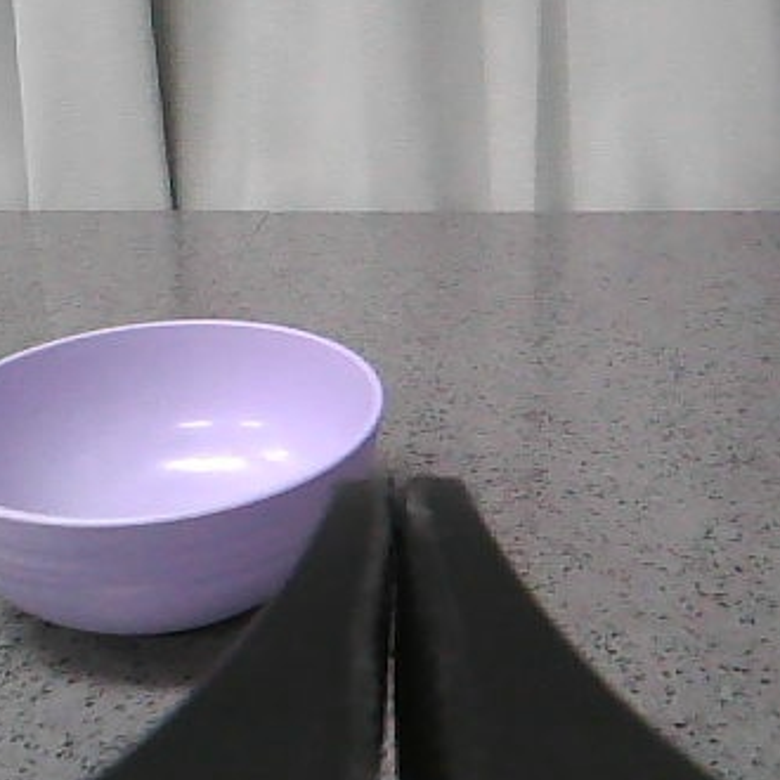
Should you shift left or right to be lined up with the lavender bowl at pixel (135, 476)? Reply in plain English. Answer: My answer: left.
fingertips to the lavender bowl at pixel (135, 476), forward component along the tool axis only? Give it in m. Roughly is fine. Reply in plain English. Answer: Roughly 0.23 m.
